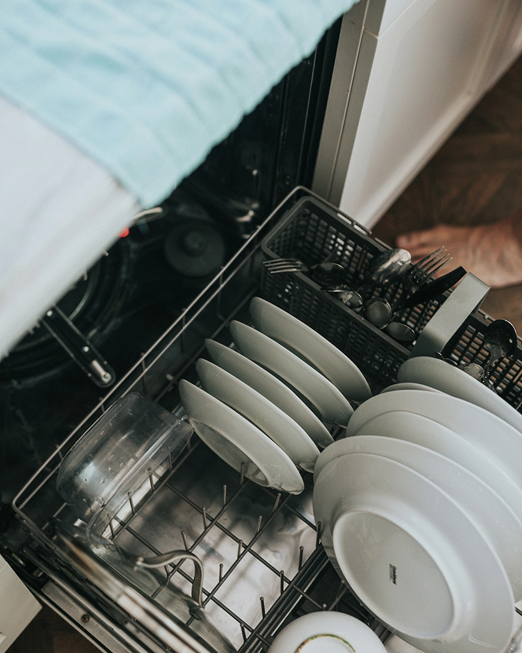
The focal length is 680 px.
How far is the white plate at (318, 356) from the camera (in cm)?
82.3
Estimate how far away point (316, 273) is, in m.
0.911
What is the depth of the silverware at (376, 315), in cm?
87.3
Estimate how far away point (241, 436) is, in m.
0.778
